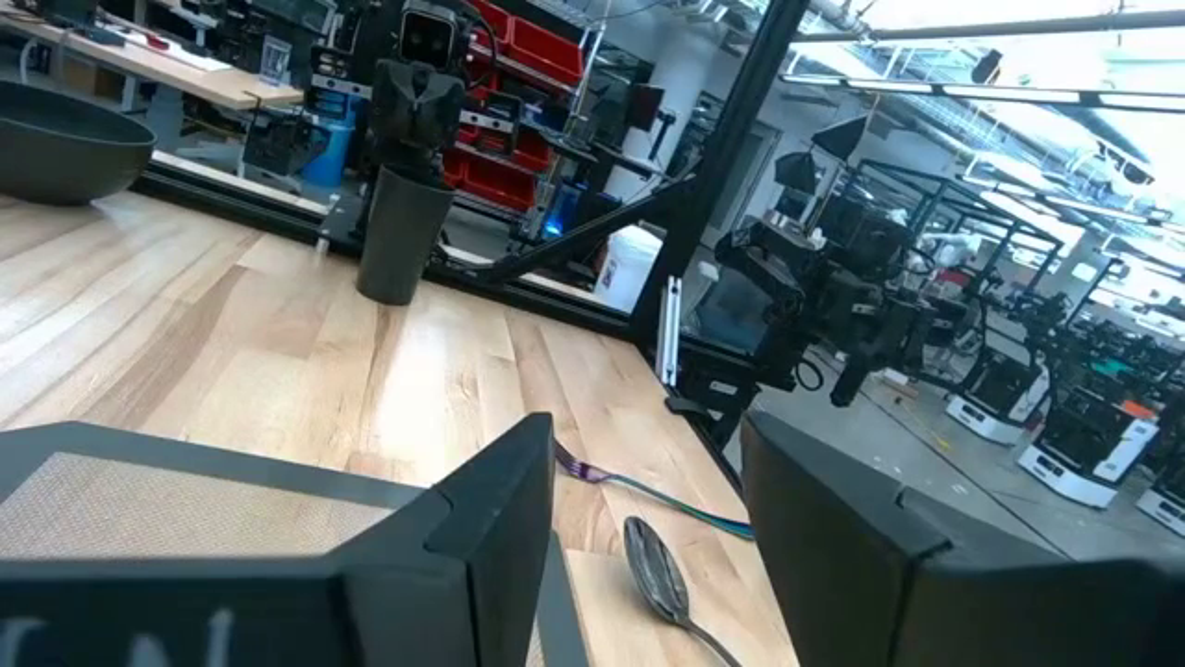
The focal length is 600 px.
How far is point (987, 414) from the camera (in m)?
4.026
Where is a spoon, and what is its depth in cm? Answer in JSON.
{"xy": [652, 562], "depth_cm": 37.4}
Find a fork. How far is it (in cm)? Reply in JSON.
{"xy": [578, 469], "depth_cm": 47.3}
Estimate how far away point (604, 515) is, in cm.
43.8
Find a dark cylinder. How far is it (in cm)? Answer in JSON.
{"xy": [413, 197], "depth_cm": 58.4}
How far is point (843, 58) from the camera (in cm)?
483.8
